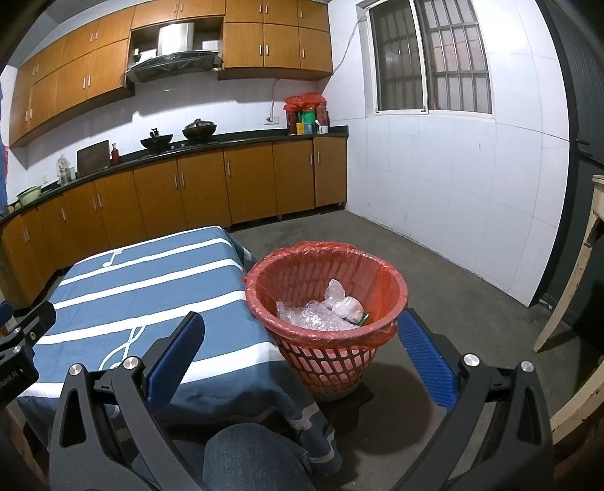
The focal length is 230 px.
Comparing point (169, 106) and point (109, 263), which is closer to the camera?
point (109, 263)

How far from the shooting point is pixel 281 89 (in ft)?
6.976

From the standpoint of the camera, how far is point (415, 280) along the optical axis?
1.225 m

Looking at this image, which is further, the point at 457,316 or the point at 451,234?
the point at 451,234

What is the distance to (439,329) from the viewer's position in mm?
866

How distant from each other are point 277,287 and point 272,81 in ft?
8.048

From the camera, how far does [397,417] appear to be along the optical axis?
1.797 ft

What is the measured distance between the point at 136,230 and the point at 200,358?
1.823m

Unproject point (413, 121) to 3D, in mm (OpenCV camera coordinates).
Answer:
(800, -887, 1355)

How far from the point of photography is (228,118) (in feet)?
6.678

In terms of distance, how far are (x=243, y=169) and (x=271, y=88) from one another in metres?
1.119

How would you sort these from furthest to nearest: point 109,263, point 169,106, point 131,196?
point 169,106 → point 131,196 → point 109,263

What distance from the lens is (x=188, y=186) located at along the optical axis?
1.656m

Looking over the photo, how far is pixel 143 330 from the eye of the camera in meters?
0.290

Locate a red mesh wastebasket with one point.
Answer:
(393, 291)

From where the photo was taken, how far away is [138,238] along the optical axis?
160.0 centimetres

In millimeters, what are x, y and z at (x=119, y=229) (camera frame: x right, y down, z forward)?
(-1509, -136, 1488)

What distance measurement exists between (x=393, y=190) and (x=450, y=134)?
68.7cm
